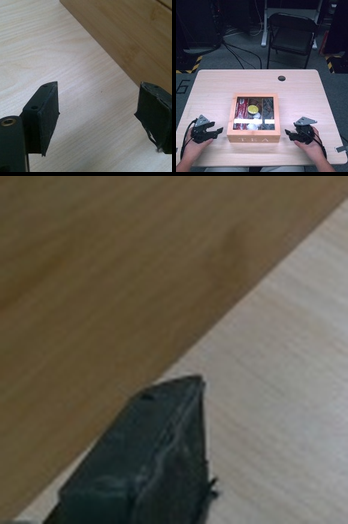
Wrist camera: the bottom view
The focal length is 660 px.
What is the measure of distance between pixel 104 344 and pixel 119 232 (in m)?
0.024

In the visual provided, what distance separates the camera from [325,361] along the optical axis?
0.484 ft

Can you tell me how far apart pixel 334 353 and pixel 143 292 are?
0.047 m

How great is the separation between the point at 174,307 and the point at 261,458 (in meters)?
0.037

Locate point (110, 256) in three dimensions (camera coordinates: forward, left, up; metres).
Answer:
(0.121, 0.010, 0.016)

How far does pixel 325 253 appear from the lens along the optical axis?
0.165 meters

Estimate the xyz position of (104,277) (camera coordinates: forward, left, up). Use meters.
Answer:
(0.122, 0.011, 0.013)

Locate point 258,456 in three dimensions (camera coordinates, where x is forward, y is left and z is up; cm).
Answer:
(13.8, -1.8, -2.2)

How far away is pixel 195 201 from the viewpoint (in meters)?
0.129

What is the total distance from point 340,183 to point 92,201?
81 mm

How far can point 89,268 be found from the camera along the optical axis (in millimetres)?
118

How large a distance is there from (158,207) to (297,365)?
49mm

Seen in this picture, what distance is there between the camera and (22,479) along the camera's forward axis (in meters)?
0.136

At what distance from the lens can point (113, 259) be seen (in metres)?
0.121

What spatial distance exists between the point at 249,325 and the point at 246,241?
0.067ft

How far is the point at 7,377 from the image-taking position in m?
0.119

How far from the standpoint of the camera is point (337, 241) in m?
0.166

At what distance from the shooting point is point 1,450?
12.7cm
